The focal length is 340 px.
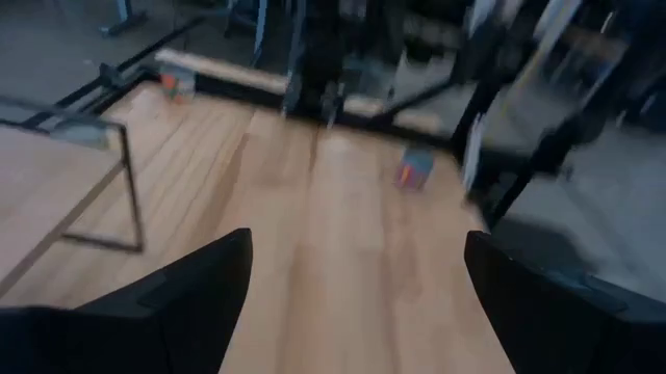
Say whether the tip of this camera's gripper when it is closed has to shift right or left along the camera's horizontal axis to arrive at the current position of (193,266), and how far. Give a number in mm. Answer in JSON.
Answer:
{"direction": "left", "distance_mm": 42}

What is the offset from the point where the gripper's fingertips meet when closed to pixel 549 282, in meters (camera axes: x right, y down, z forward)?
(0.037, 0.001, -0.037)

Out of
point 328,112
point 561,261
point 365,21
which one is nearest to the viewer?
point 365,21

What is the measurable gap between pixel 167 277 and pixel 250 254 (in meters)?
0.037

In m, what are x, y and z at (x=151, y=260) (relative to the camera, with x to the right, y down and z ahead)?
(-0.221, 0.084, 0.403)

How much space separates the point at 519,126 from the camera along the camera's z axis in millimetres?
3499

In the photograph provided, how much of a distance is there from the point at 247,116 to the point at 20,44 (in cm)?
285.4

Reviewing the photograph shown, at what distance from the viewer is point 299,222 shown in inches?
20.31

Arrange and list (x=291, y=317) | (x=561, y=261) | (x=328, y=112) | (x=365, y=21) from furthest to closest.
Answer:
(x=561, y=261)
(x=328, y=112)
(x=291, y=317)
(x=365, y=21)

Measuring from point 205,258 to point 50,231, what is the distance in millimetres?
232

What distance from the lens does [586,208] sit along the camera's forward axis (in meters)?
2.866

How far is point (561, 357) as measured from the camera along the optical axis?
0.229ft

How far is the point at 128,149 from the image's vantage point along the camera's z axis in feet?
1.035

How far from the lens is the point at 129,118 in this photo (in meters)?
0.604

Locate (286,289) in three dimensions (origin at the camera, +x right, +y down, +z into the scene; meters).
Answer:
(-0.060, 0.124, 0.420)

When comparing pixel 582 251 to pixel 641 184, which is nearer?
pixel 582 251

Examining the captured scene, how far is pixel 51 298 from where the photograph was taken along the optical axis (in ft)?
1.119

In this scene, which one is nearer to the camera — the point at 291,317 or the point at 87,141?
the point at 291,317

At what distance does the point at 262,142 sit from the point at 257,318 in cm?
36.7

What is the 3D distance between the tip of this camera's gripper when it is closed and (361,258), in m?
0.392

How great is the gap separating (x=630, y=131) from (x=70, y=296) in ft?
19.729

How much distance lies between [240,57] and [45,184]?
132.06 inches

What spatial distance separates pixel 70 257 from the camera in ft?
1.246

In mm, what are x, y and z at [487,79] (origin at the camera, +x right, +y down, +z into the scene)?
(139, -101, 306)

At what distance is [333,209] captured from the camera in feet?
1.835

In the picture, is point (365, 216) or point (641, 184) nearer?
point (365, 216)

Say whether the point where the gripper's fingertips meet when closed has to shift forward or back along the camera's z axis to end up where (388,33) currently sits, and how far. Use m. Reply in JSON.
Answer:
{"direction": "forward", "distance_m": 0.165}
